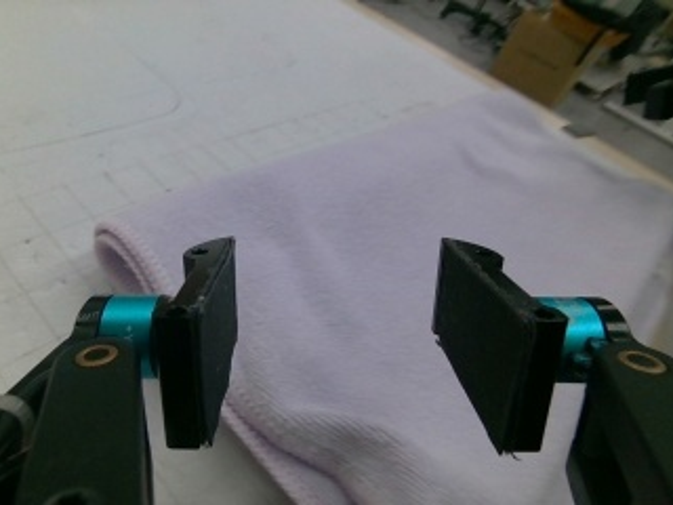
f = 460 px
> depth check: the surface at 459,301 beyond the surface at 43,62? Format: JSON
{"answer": false}
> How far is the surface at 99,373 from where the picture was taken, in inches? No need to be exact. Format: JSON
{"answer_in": 2}
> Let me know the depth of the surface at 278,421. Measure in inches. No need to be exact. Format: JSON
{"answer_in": 6}
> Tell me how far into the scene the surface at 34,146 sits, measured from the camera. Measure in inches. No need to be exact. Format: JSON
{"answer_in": 8}
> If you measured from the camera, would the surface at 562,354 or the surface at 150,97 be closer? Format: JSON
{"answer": "surface at 562,354"}
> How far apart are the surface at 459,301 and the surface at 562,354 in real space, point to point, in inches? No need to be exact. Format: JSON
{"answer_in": 1}
